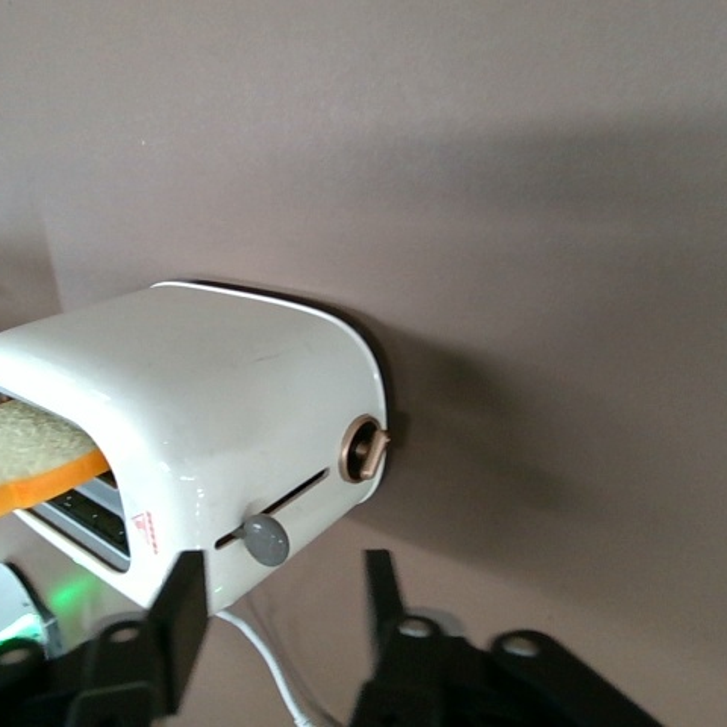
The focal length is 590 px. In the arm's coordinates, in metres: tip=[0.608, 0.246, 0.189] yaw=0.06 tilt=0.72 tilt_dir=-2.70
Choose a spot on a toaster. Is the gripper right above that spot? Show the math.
Toaster: pixel (232, 405)
Spot straight below the gripper: (547, 356)
Offset right in the picture ≈ -0.103 m
Offset up in the picture ≈ -0.011 m
Picture right, in the arm's axes = (cos(yaw), sin(yaw)) = (cos(0.06), sin(0.06)) = (0.998, 0.060)
Picture up, in the arm's axes = (-sin(yaw), cos(yaw)) = (-0.060, 0.998)
Move = offset right * picture right + offset up * picture up = -0.103 * (0.998, 0.060) + (-0.011) * (-0.060, 0.998) = (-0.102, -0.017) m
Goal = tip + move = (0.608, 0.246) + (-0.102, -0.017) = (0.506, 0.229) m
Distance to move = sqrt((-0.102)^2 + (-0.017)^2) = 0.103 m
Lined up (within 0.02 m)? 0.103 >= 0.02, so no
